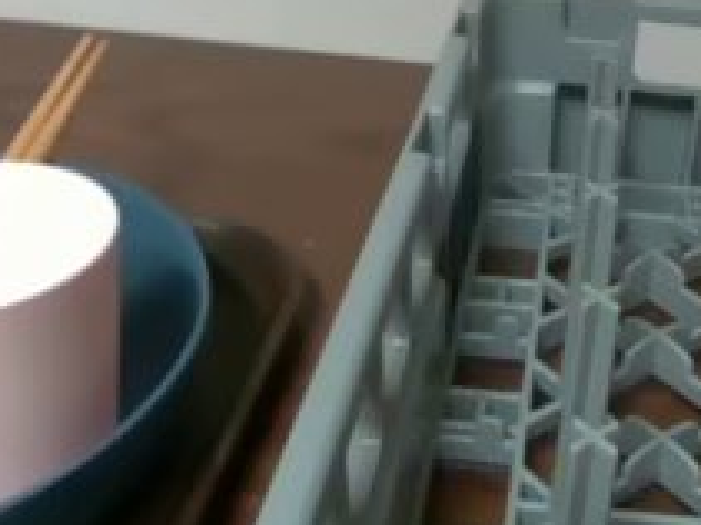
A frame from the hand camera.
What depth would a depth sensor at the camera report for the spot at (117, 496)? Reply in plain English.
Roughly 0.320 metres.
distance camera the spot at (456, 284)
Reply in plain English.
Close to 0.381 metres.
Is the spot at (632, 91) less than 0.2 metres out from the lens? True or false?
False
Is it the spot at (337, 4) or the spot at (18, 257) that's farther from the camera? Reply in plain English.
It would be the spot at (337, 4).
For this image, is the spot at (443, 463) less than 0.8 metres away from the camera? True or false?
True
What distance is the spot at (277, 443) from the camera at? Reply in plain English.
About 0.358 metres from the camera.
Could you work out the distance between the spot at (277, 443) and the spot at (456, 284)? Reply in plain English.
My estimate is 0.082 metres.
